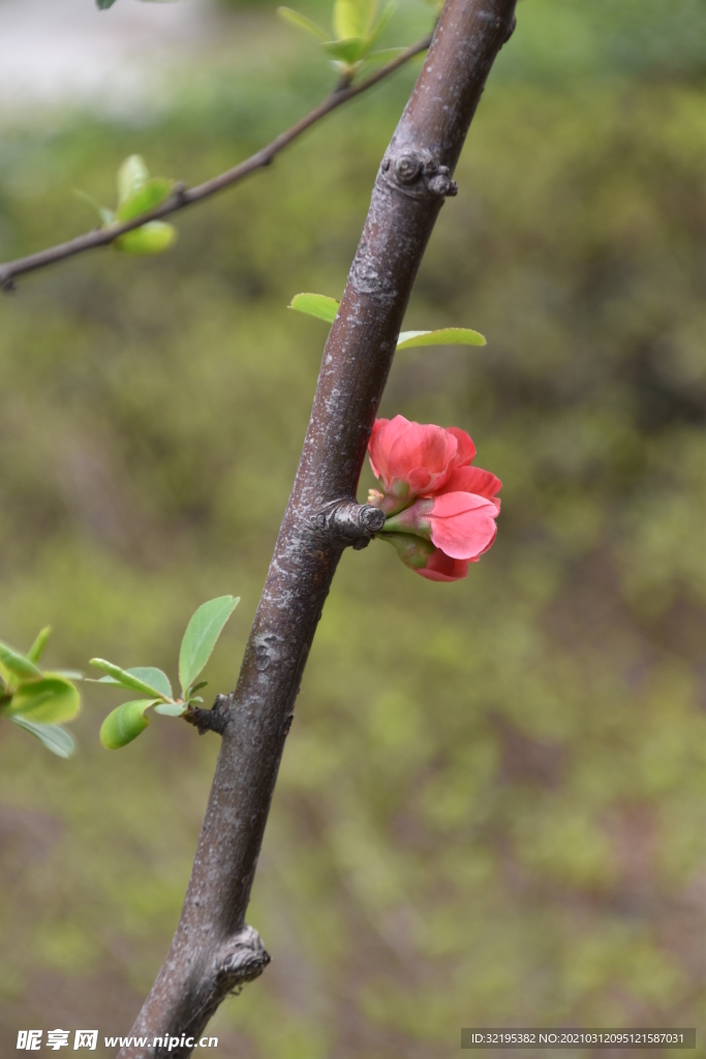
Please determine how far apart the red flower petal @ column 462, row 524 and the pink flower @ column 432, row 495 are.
1.3cm

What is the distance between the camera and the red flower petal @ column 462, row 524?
27.2cm

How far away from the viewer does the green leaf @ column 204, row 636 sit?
27.6cm

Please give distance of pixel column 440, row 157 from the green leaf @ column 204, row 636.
11.4cm

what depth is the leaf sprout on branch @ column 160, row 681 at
28.0cm

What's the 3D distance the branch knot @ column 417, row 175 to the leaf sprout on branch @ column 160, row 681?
12.3cm

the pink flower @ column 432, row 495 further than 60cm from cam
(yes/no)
no

